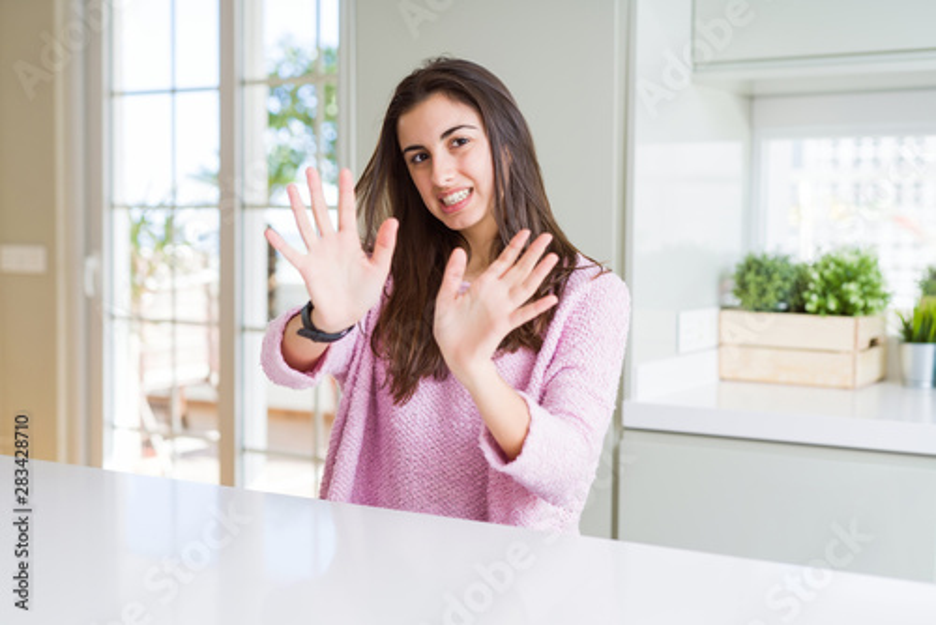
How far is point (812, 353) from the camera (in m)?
2.344
